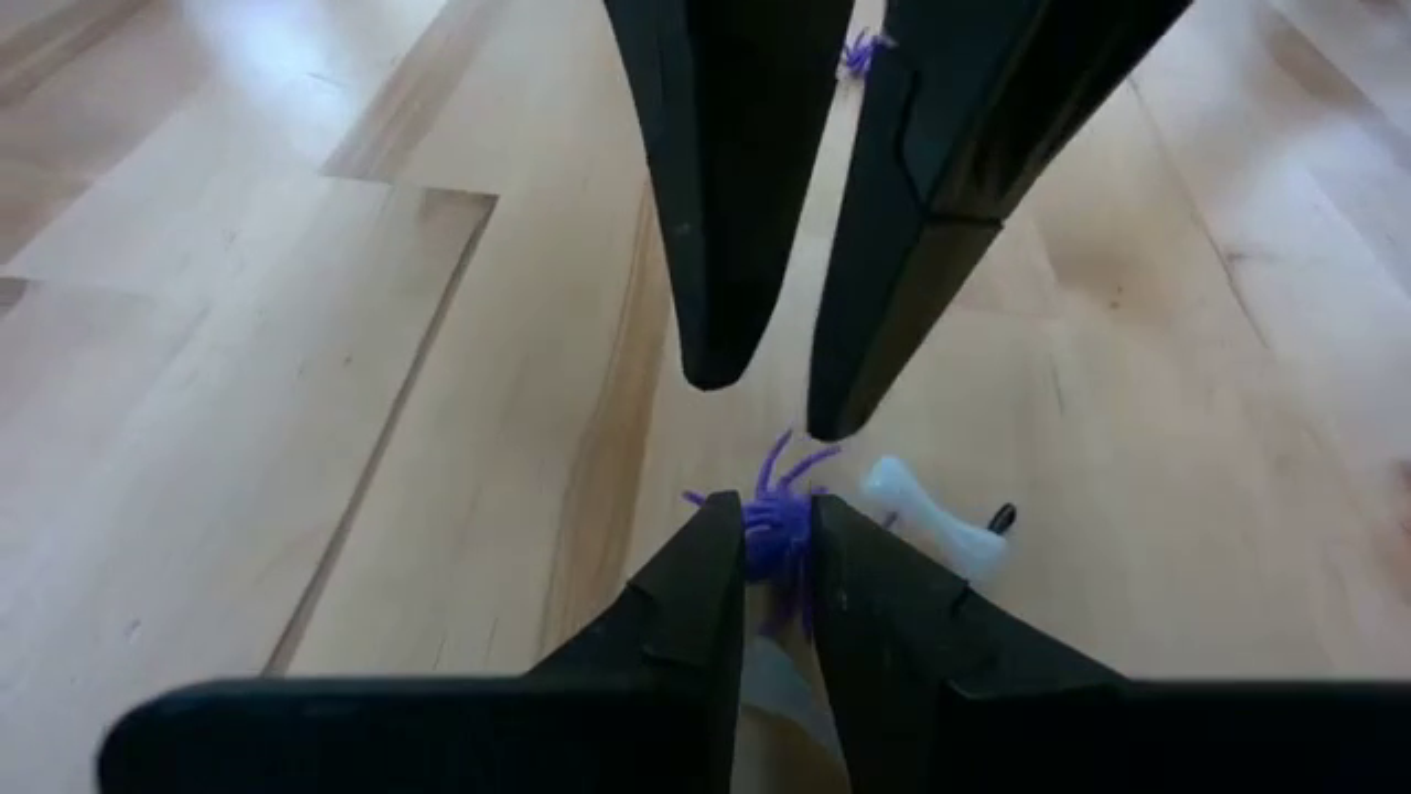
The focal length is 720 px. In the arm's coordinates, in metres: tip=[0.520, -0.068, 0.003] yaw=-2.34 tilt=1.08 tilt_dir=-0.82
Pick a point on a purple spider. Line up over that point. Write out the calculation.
Purple spider: at (770, 512)
Going straight down, the gripper lands at: (774, 539)
Gap right in the image ≈ 0.000 m
Gap up in the image ≈ 0.004 m
Image right, in the arm's axes = (cos(yaw), sin(yaw)) = (cos(-2.34), sin(-2.34)) = (-0.696, -0.718)
Image up, in the arm's axes = (-sin(yaw), cos(yaw)) = (0.718, -0.696)
Move = gap right × image right + gap up × image up = 0.000 × (-0.696, -0.718) + 0.004 × (0.718, -0.696) = (0.003, -0.003) m
Goal = tip + move = (0.520, -0.068) + (0.003, -0.003) = (0.523, -0.071) m
Distance to move = √(0.003² + (-0.003)²) = 0.004 m
Already lined up (within 0.02 m)? 0.004 < 0.02, so yes
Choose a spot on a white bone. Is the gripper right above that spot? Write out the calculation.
White bone: at (938, 526)
Going straight down, the gripper lands at: (774, 539)
Gap right in the image ≈ 0.027 m
Gap up in the image ≈ 0.004 m
Image right, in the arm's axes = (cos(yaw), sin(yaw)) = (cos(-2.34), sin(-2.34)) = (-0.696, -0.718)
Image up, in the arm's axes = (-sin(yaw), cos(yaw)) = (0.718, -0.696)
Move = gap right × image right + gap up × image up = 0.027 × (-0.696, -0.718) + 0.004 × (0.718, -0.696) = (-0.016, -0.022) m
Goal = tip + move = (0.520, -0.068) + (-0.016, -0.022) = (0.504, -0.090) m
Distance to move = √((-0.016)² + (-0.022)²) = 0.027 m
Lined up (within 0.02 m)? 0.027 ≥ 0.02, so no
